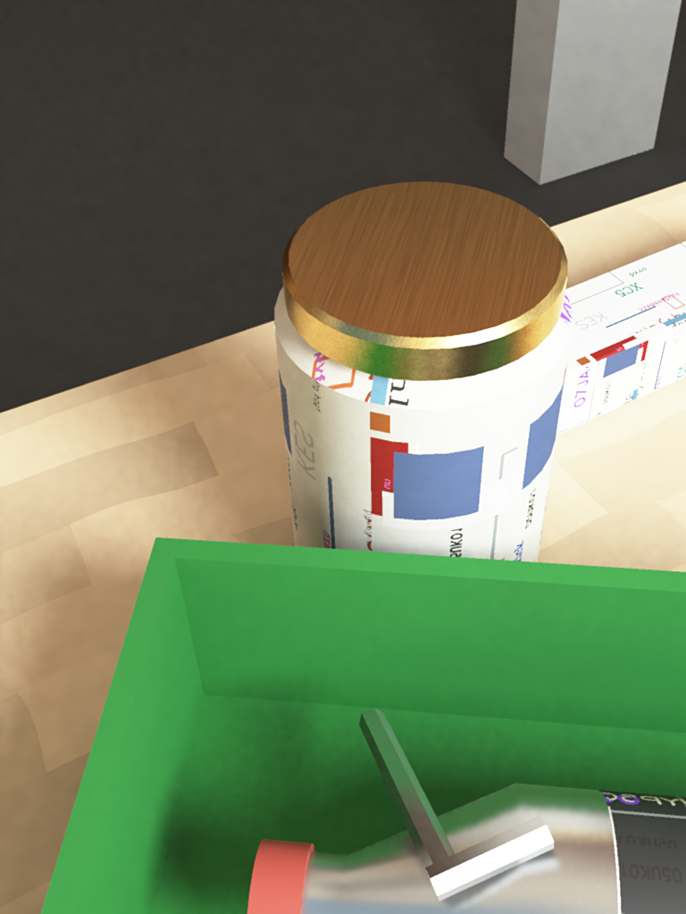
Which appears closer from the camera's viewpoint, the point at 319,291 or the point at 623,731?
the point at 319,291

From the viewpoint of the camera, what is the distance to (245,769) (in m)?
0.349

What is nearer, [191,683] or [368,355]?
[368,355]

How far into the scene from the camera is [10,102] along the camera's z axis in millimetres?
2404

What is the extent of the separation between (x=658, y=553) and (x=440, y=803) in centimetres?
13.6

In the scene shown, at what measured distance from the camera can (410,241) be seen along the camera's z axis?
315mm

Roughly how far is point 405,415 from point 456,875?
117 millimetres

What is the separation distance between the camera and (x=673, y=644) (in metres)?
0.322

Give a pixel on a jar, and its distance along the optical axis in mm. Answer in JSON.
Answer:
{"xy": [422, 371], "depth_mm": 289}

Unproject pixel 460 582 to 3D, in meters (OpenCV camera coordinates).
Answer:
(0.034, 0.036, 0.313)

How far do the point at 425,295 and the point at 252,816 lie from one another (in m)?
0.168

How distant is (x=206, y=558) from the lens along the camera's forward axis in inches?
12.55

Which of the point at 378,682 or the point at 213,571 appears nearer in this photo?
the point at 213,571

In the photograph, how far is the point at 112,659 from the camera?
0.386 metres

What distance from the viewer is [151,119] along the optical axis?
233.0 cm

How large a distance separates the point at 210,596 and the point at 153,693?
0.038 metres

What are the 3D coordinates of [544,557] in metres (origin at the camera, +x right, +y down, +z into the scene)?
(0.076, 0.038, 0.413)

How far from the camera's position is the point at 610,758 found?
34.9 cm
